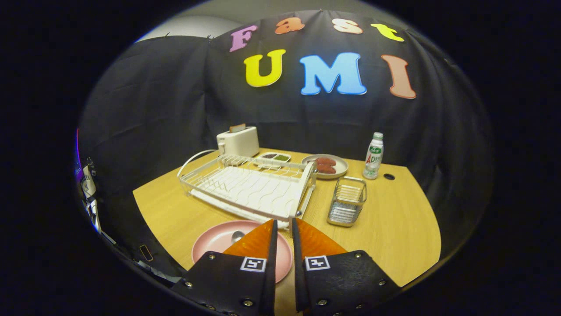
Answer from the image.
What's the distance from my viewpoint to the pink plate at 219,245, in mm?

around 233 mm

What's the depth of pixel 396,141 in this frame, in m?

around 0.57 m

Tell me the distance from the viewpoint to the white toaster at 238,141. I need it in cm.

around 62 cm

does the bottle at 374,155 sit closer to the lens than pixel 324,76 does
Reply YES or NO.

YES

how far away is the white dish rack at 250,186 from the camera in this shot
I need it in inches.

around 19 in

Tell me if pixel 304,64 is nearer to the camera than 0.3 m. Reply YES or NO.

NO

